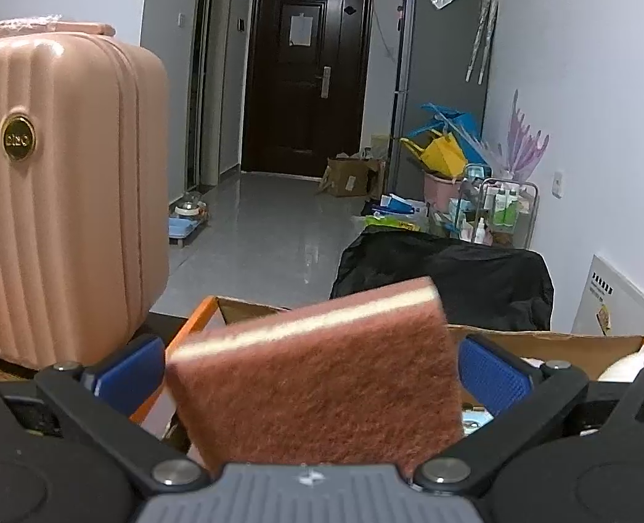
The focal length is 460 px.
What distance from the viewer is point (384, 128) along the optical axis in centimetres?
436.5

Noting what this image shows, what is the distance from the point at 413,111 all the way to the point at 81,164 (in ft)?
8.552

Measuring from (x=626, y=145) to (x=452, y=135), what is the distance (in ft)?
4.345

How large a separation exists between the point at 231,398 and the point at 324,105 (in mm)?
4461

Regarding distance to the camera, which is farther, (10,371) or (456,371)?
(10,371)

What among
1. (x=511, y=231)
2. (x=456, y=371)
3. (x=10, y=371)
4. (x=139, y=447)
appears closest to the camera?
(x=139, y=447)

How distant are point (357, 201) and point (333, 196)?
23.7cm

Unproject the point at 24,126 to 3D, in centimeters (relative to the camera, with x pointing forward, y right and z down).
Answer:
(21.0, -16.5, -7.2)

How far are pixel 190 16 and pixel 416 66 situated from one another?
1.566m

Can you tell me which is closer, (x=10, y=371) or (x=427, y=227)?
(x=10, y=371)

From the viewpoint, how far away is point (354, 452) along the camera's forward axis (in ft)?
0.469

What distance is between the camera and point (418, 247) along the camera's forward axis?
41.32 inches

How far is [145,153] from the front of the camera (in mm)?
297

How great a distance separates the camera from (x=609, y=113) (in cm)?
115.1

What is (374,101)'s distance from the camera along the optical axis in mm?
4273

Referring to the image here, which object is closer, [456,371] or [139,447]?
[139,447]

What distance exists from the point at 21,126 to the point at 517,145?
2109mm

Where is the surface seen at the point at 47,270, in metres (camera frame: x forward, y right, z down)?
(0.241, -0.164, 0.008)

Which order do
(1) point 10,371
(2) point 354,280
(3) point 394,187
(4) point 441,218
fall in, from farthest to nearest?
(3) point 394,187, (4) point 441,218, (2) point 354,280, (1) point 10,371

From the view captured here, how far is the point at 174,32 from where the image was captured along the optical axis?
8.437ft

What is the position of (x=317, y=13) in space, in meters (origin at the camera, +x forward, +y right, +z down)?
(3.982, -0.041, -2.370)

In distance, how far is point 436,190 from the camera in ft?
8.056

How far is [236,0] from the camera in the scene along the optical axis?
3.566 metres
